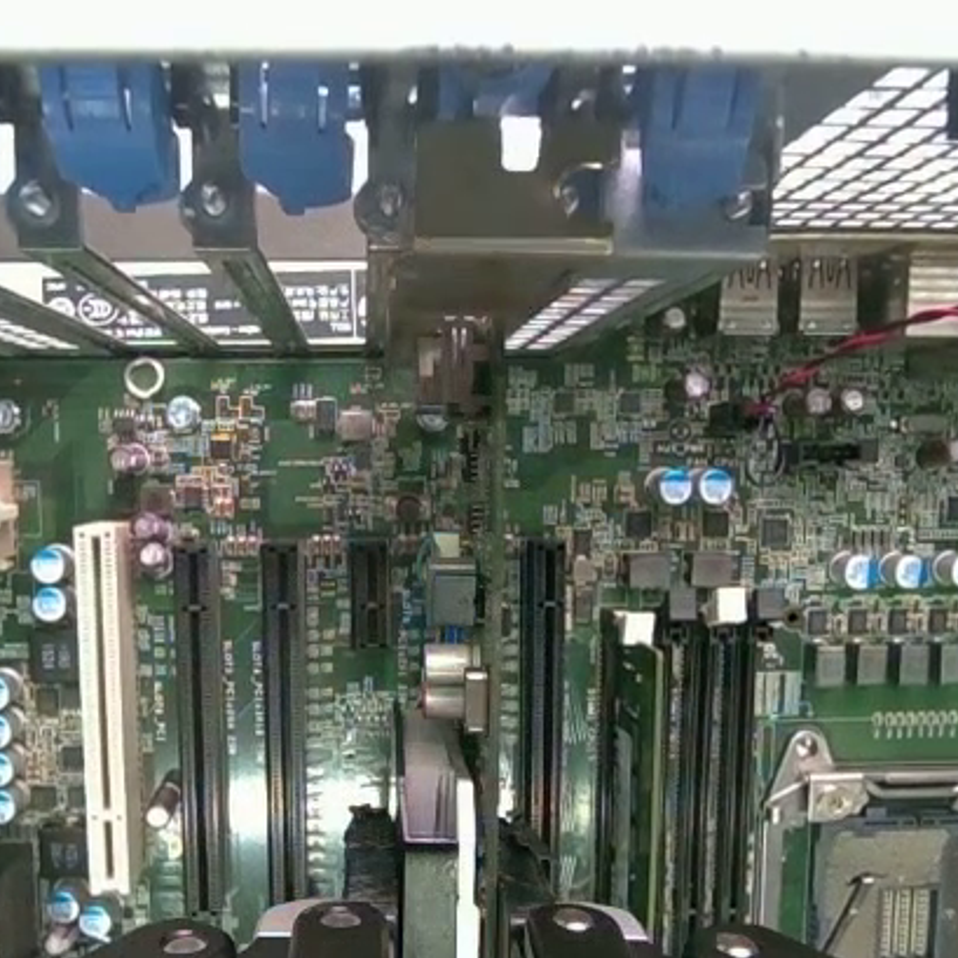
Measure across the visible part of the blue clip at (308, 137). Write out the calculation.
Real size: about 1.1 cm
Edges: (241, 139), (346, 136)
Apparent size = sqrt((346 - 241)^2 + (139 - 136)^2) = 105 px
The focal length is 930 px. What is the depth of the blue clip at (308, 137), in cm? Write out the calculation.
Distance = focal length * real size / apparent size = 930 * 1.1 / 105 = 9.7 cm
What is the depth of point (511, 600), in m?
0.219
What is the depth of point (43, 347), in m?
0.194
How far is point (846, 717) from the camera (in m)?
0.228
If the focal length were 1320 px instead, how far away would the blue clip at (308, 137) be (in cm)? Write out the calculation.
Distance = focal length * real size / apparent size = 1320 * 1.1 / 105 = 13.8 cm
